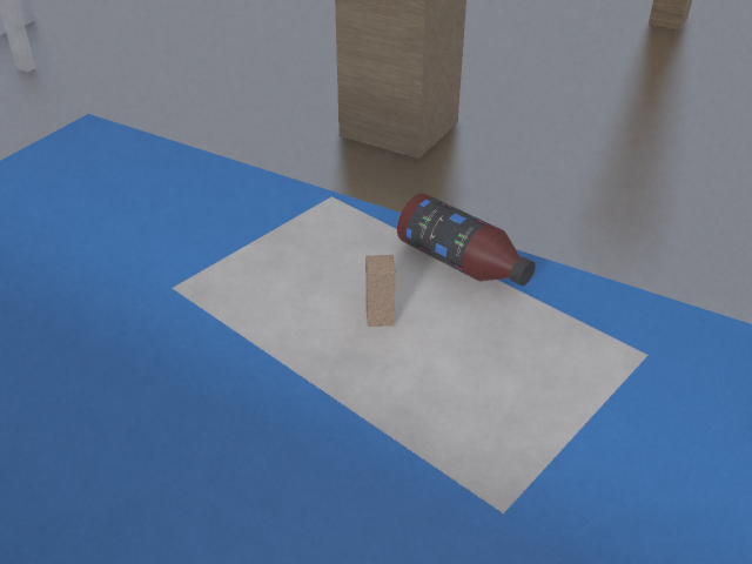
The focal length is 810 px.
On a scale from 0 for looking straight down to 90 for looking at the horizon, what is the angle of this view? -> 52°
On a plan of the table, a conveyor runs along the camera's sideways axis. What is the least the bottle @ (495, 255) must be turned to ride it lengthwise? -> 42°
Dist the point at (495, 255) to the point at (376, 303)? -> 14.6 centimeters
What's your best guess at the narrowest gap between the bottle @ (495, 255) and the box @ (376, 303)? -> 8.4 centimeters
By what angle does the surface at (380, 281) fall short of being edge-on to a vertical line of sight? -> 0°
